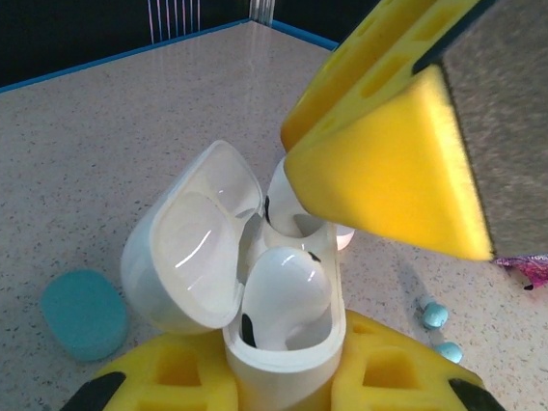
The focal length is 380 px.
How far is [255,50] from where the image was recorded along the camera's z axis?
636mm

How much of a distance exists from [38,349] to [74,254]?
0.075 meters

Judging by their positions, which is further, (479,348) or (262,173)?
(262,173)

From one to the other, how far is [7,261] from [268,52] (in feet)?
1.663

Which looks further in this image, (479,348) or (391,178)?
(479,348)

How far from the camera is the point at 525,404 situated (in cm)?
24.7

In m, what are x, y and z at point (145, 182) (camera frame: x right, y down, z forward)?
(-0.122, -0.022, 0.357)

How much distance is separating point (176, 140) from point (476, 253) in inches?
15.22

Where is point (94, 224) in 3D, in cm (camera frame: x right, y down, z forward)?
(-14.9, 1.5, 31.2)

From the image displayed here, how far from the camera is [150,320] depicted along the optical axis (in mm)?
56

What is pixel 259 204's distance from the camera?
96mm

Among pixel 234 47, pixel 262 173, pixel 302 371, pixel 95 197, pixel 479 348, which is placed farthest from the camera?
pixel 234 47

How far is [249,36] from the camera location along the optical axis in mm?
684

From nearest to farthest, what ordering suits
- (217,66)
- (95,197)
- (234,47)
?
(95,197) < (217,66) < (234,47)

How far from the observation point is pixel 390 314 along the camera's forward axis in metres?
0.285

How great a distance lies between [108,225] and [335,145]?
0.948 feet

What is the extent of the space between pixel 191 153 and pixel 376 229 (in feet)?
1.147

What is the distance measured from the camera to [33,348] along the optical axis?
0.234 metres

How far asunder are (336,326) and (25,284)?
10.86 inches

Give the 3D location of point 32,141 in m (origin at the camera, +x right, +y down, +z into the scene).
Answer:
(-0.245, -0.065, 0.380)

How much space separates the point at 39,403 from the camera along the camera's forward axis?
21.3cm

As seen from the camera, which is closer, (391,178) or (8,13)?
(391,178)

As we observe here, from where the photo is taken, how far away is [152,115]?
0.445 m
